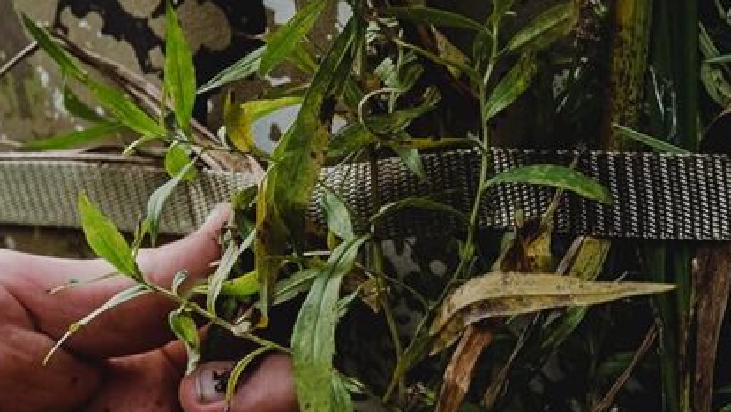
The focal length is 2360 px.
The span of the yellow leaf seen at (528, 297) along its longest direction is 6.0 centimetres.
